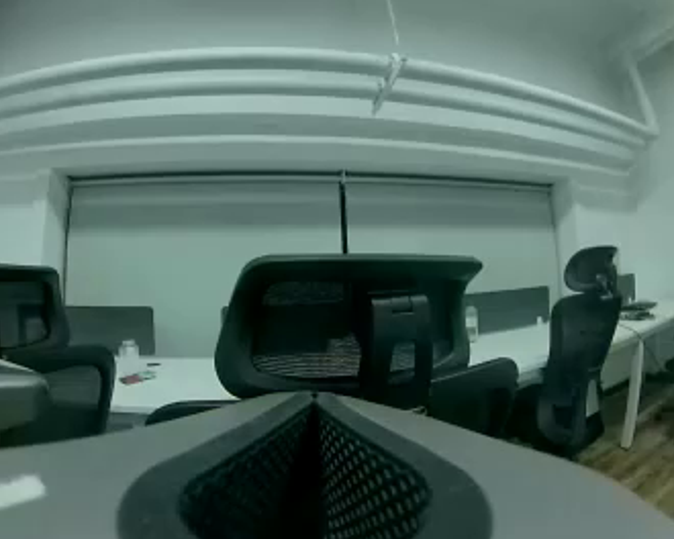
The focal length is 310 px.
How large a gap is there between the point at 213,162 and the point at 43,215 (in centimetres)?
103.1

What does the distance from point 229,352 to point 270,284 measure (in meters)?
0.091

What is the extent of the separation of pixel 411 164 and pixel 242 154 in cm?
99.2

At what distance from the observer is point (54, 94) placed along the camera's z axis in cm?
101.1

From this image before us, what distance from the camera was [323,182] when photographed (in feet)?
5.939

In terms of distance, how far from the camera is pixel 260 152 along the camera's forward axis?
157.2 centimetres

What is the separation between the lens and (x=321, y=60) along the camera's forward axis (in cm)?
108.6

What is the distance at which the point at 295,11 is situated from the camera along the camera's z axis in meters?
1.526

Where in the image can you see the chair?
(352, 327)

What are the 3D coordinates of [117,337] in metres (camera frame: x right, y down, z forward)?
(-1.024, 0.335, 1.247)

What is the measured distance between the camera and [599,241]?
1960 millimetres

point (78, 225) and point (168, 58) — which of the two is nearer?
point (168, 58)

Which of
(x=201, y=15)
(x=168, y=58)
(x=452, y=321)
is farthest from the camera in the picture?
(x=201, y=15)

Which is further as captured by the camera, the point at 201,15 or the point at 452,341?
the point at 201,15

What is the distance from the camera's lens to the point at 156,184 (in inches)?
63.57

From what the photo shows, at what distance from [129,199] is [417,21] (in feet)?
7.127

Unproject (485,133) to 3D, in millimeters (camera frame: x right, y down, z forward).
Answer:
(921, -824, 1709)

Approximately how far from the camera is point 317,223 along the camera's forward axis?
5.881 ft
